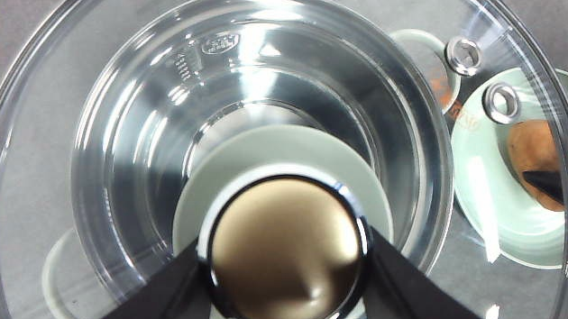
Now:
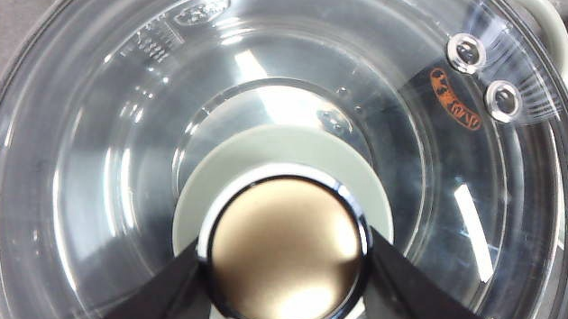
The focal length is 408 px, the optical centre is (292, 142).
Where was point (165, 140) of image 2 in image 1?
[183, 141]
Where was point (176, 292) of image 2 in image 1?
on the gripper
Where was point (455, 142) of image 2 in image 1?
[392, 139]
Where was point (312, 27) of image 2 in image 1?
[294, 62]
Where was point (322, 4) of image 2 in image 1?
[301, 43]
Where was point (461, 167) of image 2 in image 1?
[397, 157]
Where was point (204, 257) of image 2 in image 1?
on the gripper
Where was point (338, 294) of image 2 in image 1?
moved
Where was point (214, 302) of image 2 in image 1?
on the gripper
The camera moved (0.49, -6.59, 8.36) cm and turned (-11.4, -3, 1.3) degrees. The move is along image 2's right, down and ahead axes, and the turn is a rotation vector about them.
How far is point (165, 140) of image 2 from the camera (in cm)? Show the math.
Match in image 1: (183, 141)
Lens distortion: small
Corrected for the turn = (183, 141) rotated by (11.4, 3, -1.3) degrees = (203, 61)
Shift in y = 61 - 140 = -79 px
Pixels from centre = 61 - 142 = -81 px
Depth = (focal length · move down - pixels from centre · move ahead) / shift = (408 · (-6.59) - (-81) · 8.36) / (-79) = (-2688.72 - (-677.16)) / (-79) = -2011.56 / (-79) = 25.5 cm
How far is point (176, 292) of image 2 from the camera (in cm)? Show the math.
Match in image 1: it moves with the camera, so can't triangulate
Depth ≈ 8.8 cm
